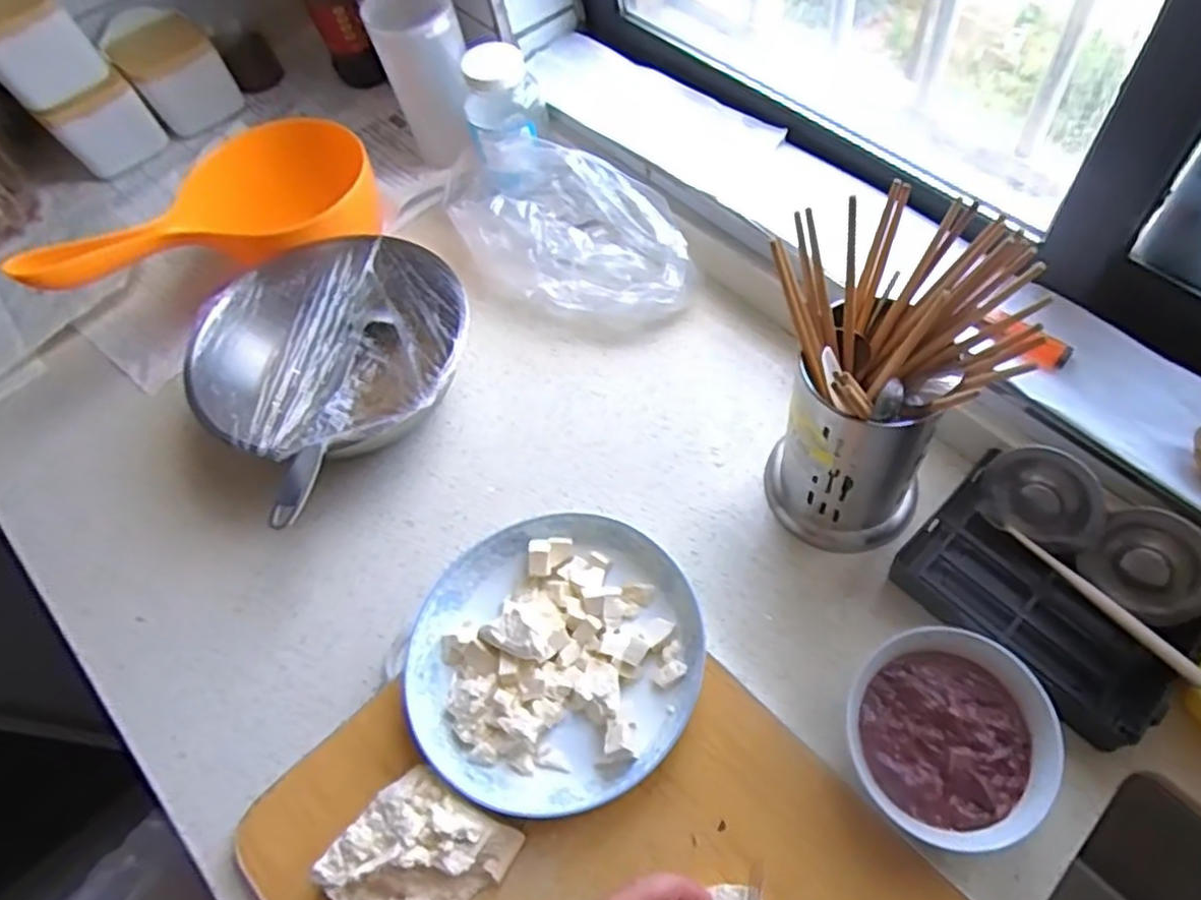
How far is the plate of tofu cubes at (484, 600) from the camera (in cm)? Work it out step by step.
Edge pixels: (554, 513), (554, 819)
Real size ≈ 20.9 cm
Apparent size = 819 − 513 = 306 px
Focal length ≈ 710 px
Depth = focal length × real size / apparent size = 710 × 20.9 / 306 = 48.5 cm
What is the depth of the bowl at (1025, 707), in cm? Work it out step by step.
Edge pixels: (955, 627), (955, 853)
Real size ≈ 14.3 cm
Apparent size = 853 − 627 = 226 px
Depth = focal length × real size / apparent size = 710 × 14.3 / 226 = 44.9 cm
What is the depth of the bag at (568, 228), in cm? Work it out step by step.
Edge pixels: (448, 180), (691, 287)
Real size ≈ 24.6 cm
Apparent size = √((691 − 448)² + (287 − 180)²) = 266 px
Depth = focal length × real size / apparent size = 710 × 24.6 / 266 = 65.7 cm
